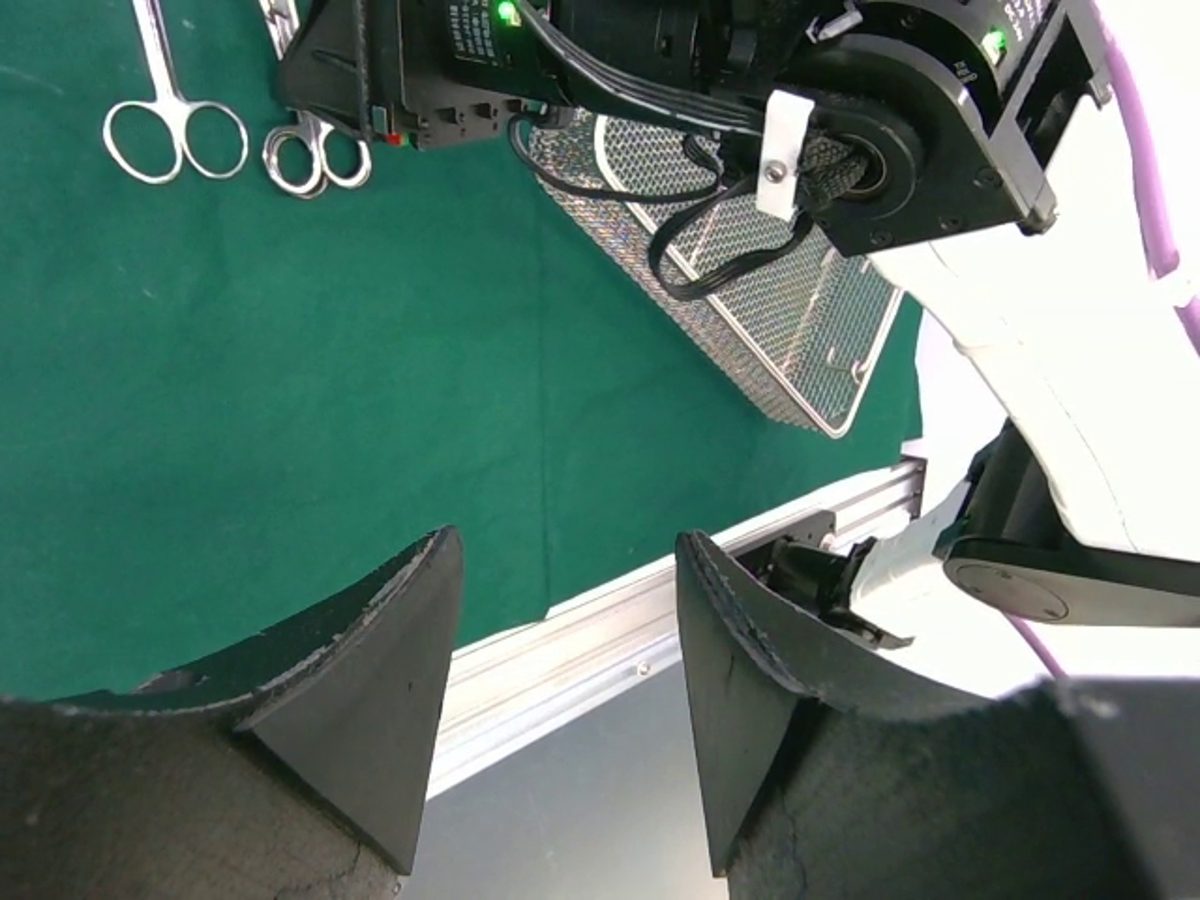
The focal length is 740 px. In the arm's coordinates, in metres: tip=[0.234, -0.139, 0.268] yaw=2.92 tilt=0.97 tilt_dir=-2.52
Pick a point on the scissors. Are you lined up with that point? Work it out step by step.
Scissors: pixel (173, 107)
Spot straight below the gripper: (199, 405)
Error right in the picture ≈ 0.002 m
Error up in the picture ≈ 0.124 m
Picture right, in the arm's axes = (cos(yaw), sin(yaw)) = (cos(2.92), sin(2.92)) = (-0.976, 0.220)
Picture up, in the arm's axes = (-sin(yaw), cos(yaw)) = (-0.220, -0.976)
Move = error right × picture right + error up × picture up = 0.002 × (-0.976, 0.220) + 0.124 × (-0.220, -0.976) = (-0.029, -0.121) m
Target = tip + move = (0.234, -0.139) + (-0.029, -0.121) = (0.205, -0.260) m
Distance to move = √((-0.029)² + (-0.121)²) = 0.124 m
Lined up (within 0.02 m)? 0.124 ≥ 0.02, so no
